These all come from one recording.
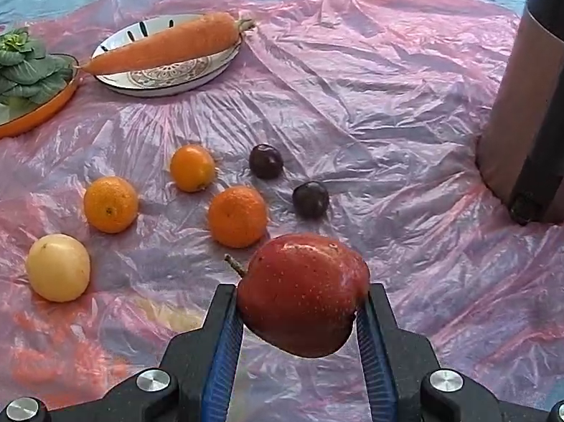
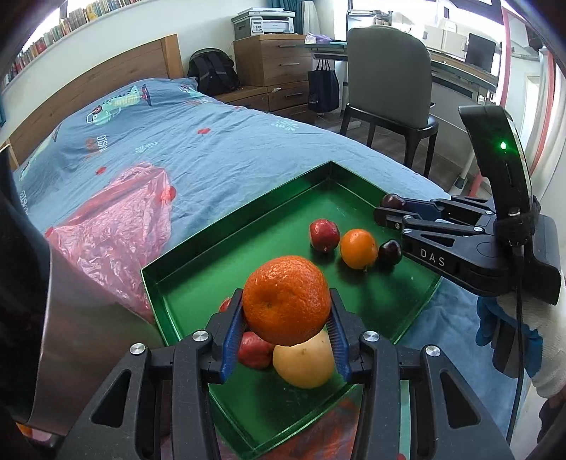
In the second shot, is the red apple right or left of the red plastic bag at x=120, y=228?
Right.
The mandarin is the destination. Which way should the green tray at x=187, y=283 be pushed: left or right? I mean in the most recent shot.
Right.
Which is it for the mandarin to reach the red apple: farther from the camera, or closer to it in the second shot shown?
Farther.
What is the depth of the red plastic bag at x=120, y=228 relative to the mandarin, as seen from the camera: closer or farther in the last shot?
Farther.
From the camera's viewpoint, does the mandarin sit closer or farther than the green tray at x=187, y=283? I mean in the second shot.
Closer.
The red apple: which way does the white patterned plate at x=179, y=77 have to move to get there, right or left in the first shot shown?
Right.
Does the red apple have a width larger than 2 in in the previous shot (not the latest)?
No.
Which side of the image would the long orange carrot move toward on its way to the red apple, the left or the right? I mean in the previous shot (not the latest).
Right.
